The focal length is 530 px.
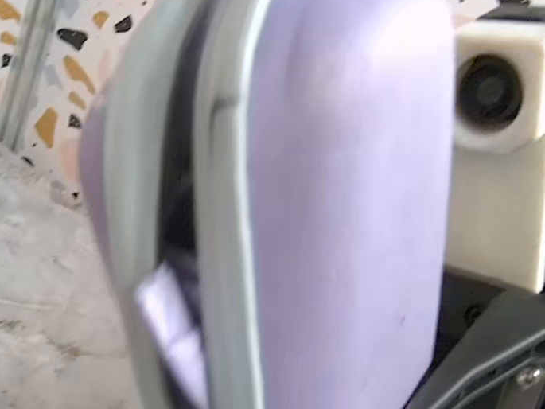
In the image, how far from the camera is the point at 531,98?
16.1 cm

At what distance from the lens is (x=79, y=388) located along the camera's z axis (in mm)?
445

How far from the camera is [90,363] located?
48.2 cm

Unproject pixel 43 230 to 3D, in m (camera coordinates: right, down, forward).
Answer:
(-0.284, 0.033, 0.655)

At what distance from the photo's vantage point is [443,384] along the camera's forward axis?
0.426 feet

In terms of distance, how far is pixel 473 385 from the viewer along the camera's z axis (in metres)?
0.137

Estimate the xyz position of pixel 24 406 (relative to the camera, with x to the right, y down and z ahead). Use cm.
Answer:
(-19.8, 15.0, 39.7)

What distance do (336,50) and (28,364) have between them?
0.450 metres

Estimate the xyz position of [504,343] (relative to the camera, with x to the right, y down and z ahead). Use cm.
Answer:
(6.3, 3.6, 14.4)

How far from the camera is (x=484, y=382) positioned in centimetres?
13.8

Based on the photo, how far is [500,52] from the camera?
163 mm

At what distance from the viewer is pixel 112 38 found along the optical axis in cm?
80.0

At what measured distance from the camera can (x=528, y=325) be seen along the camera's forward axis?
0.497ft

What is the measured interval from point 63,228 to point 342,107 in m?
0.671
